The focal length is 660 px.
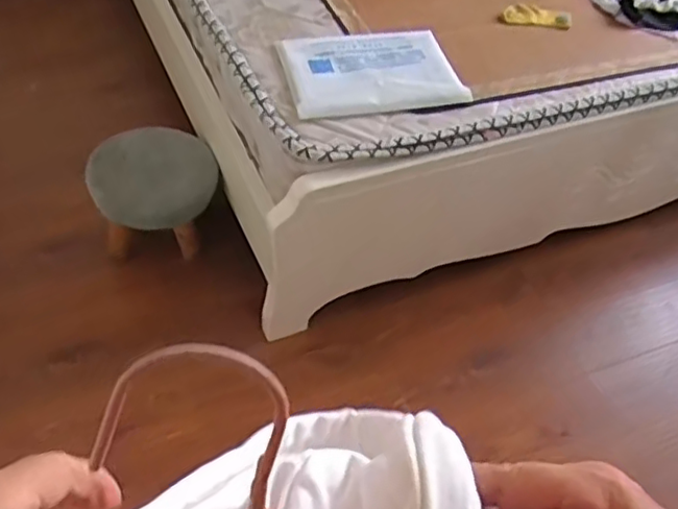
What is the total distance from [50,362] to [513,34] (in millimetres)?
1192

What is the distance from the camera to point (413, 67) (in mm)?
1242

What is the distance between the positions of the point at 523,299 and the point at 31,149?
1238 millimetres

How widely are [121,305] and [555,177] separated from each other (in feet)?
3.21

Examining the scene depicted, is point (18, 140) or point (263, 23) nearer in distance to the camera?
point (263, 23)

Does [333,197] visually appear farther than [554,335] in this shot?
No

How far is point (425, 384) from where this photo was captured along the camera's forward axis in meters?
1.42

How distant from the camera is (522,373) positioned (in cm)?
140.8

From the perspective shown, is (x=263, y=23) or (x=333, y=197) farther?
(x=263, y=23)

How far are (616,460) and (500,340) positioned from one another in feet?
1.08

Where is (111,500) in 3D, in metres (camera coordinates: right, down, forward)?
(-0.096, 0.104, 0.281)

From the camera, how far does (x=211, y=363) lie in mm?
1403

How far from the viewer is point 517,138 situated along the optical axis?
1.24 m

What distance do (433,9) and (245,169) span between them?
1.913 feet

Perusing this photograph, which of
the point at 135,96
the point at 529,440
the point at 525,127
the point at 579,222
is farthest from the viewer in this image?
the point at 135,96

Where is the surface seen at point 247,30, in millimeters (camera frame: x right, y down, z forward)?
(-179, -439, 1300)

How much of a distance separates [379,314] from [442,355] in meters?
0.16

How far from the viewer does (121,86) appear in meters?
1.78

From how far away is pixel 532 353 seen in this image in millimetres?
1425

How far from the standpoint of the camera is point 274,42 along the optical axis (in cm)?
127.5

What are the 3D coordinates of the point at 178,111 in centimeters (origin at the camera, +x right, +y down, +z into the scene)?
(-41.1, -36.8, 170.1)

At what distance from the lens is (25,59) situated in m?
1.90

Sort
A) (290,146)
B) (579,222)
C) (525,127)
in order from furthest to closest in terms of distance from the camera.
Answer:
(579,222) > (525,127) > (290,146)
